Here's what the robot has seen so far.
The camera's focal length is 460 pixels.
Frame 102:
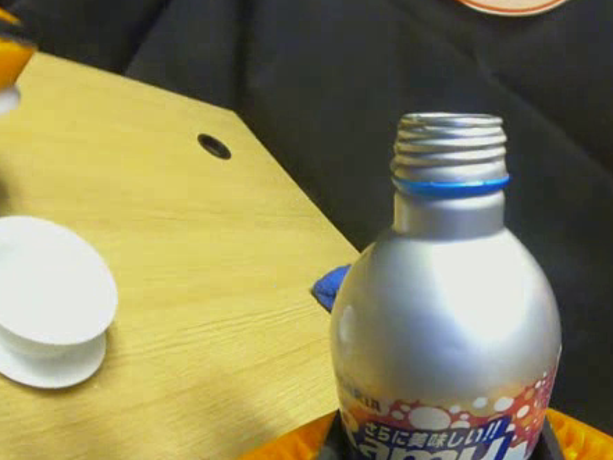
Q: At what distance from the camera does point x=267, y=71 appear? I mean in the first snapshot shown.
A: 25 inches
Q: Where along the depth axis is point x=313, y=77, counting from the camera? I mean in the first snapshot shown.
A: 24 inches
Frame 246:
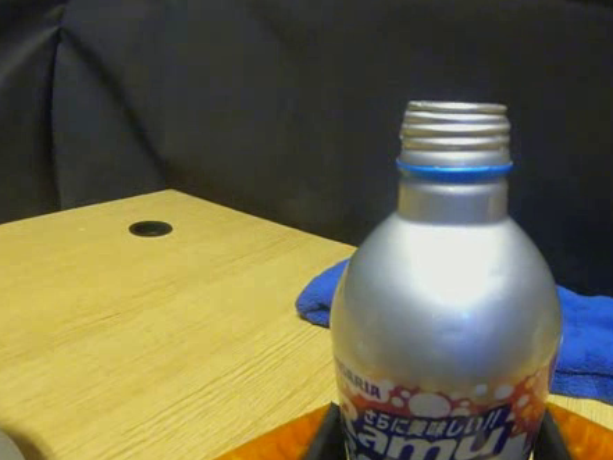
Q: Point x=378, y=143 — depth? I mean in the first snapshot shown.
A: 23 inches
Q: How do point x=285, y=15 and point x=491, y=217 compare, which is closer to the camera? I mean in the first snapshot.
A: point x=491, y=217
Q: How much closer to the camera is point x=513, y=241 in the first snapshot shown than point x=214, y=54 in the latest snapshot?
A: 16 inches
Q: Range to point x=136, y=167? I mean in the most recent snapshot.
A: 26 inches
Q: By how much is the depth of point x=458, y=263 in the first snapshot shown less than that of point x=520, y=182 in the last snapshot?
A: 11 inches
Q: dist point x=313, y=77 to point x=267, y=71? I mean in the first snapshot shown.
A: 3 inches
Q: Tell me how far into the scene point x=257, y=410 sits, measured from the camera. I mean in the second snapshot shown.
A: 10 inches
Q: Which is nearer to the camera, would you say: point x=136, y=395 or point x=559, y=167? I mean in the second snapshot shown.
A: point x=136, y=395
